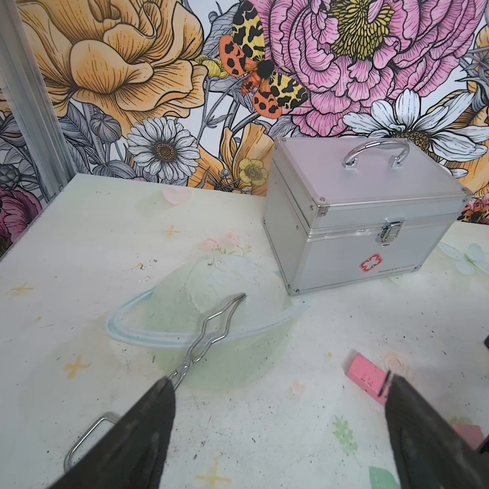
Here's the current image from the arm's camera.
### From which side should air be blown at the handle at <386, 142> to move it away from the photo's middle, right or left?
Left.

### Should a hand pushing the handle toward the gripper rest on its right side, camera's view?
Yes.

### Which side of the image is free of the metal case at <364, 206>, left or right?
Left.

